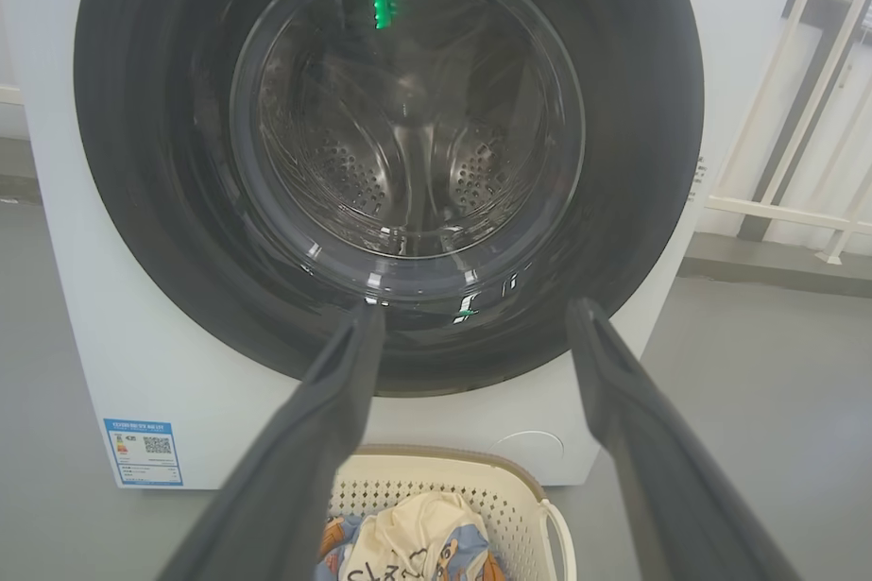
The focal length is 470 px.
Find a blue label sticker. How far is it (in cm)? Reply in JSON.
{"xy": [142, 445], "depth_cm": 50.0}
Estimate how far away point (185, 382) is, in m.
0.469
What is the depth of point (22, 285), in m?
0.843
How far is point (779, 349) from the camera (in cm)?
120.2
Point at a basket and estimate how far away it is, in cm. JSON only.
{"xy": [385, 473], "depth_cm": 52.5}
